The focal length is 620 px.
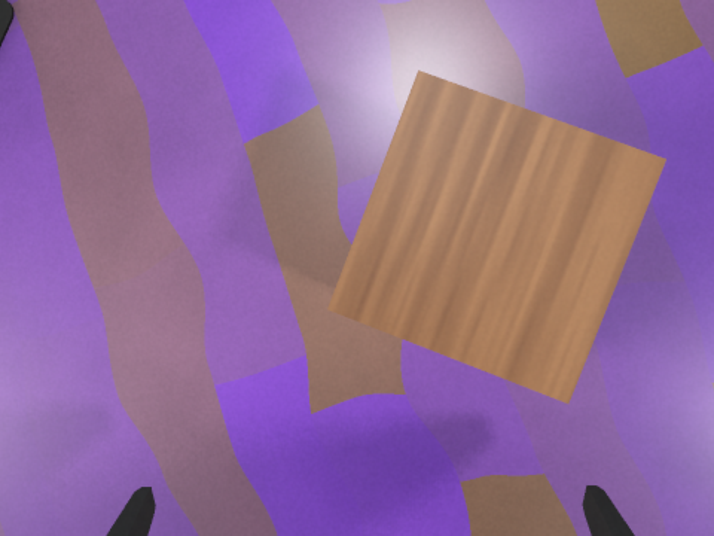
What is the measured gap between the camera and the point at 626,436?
13.1cm

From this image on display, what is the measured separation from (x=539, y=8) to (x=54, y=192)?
0.374ft

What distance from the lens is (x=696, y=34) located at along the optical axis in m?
0.13

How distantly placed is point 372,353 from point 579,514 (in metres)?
0.06

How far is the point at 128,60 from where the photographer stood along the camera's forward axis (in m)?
0.14

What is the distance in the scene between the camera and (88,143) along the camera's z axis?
139 millimetres

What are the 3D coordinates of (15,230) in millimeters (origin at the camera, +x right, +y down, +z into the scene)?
(-78, -9, 141)

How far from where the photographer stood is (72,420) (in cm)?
14.0

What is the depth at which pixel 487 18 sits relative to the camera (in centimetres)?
13.2

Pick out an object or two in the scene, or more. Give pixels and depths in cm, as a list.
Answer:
- cube (496,235): 9.4 cm

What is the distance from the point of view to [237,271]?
0.450ft

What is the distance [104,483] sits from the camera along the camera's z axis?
5.51 inches

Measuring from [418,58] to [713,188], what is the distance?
0.07m

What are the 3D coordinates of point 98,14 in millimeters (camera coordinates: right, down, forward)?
(-58, -57, 139)

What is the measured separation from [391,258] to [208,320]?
0.06 metres
